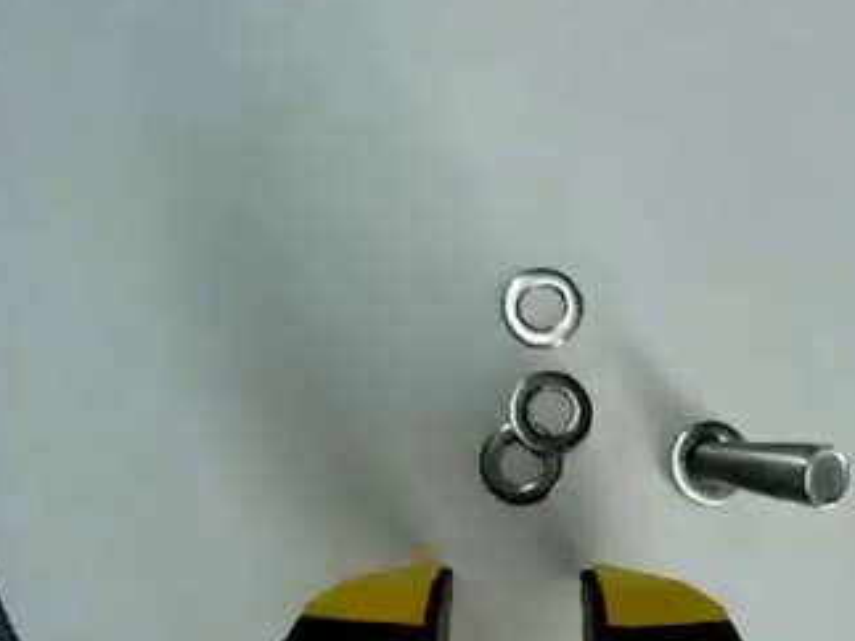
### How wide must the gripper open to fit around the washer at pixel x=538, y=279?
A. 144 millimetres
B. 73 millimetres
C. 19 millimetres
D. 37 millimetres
C

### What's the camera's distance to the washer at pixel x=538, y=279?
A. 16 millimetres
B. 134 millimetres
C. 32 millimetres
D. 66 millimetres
B

